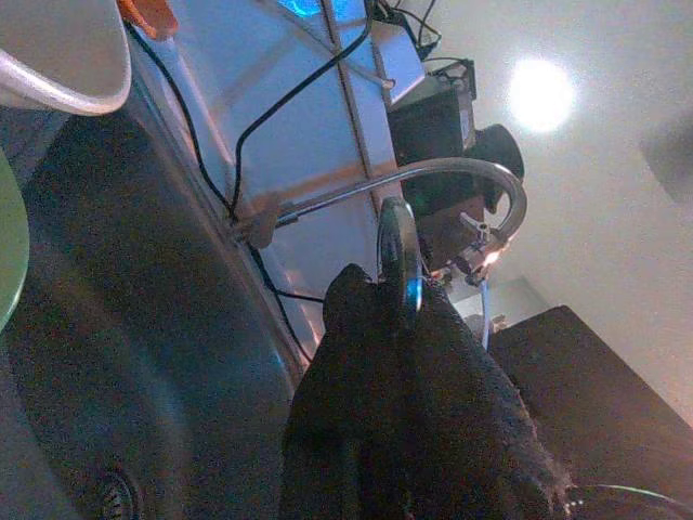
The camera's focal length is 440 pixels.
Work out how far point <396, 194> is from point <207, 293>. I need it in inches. 10.9 inches
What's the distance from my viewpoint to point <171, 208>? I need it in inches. 17.8 inches
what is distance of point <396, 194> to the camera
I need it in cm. 59.6 centimetres
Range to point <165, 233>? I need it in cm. 46.3 centimetres
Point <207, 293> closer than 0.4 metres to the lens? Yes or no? no
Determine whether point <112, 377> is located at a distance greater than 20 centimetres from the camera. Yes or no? yes
